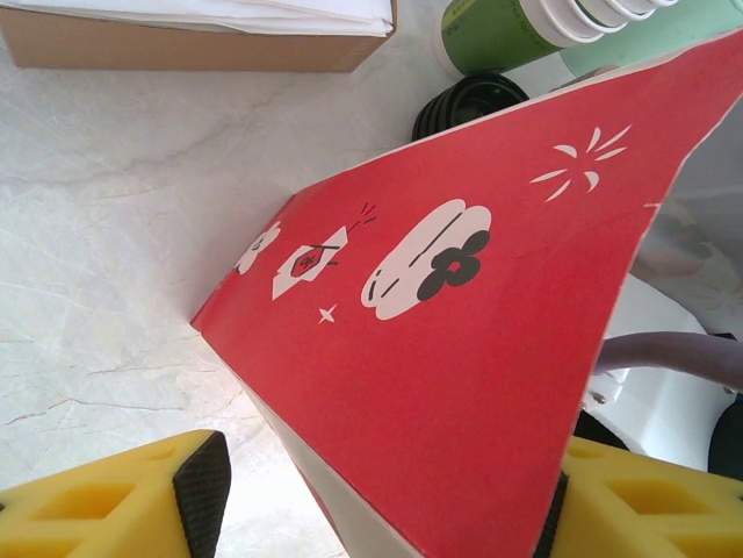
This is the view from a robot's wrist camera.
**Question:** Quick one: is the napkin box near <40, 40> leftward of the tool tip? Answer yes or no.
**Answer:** Yes.

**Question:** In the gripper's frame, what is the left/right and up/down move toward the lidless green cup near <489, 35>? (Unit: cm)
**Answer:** Right 8.8 centimeters, up 8.8 centimeters.

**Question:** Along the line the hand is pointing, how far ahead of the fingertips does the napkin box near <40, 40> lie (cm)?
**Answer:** 17.5 centimeters.

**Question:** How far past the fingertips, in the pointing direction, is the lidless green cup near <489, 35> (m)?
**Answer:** 0.296 meters.

